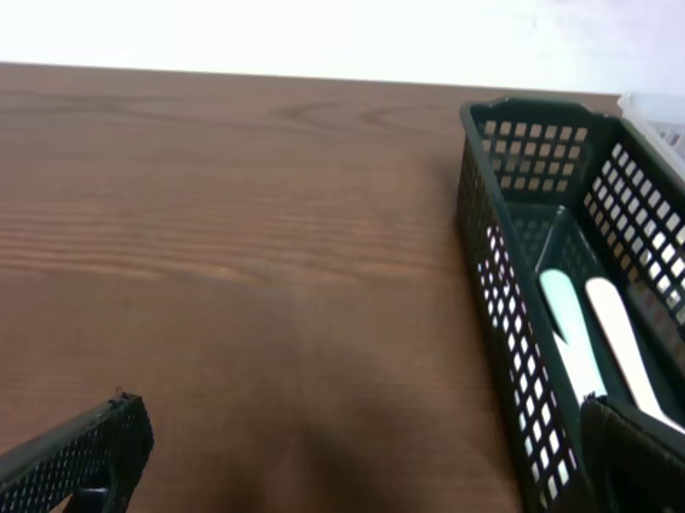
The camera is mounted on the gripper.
I'd like to know the distance between the point at (x=112, y=469) and the point at (x=368, y=231). Measure in centimetres. Leave out the unit. 29.1
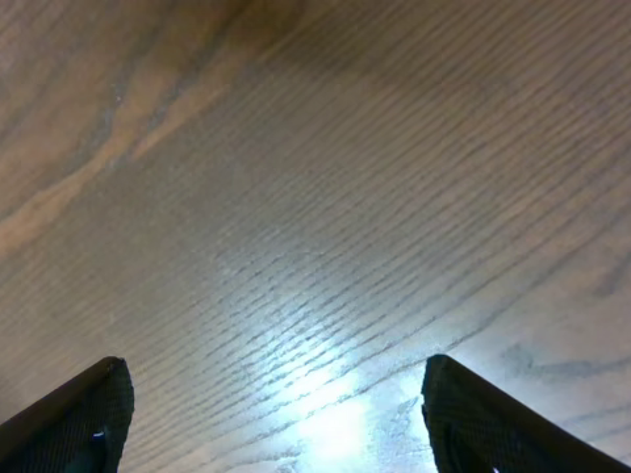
I'd like to know the distance between the point at (x=330, y=82) and the point at (x=120, y=263). Measure in centimetres. Leave out the unit. 13.7
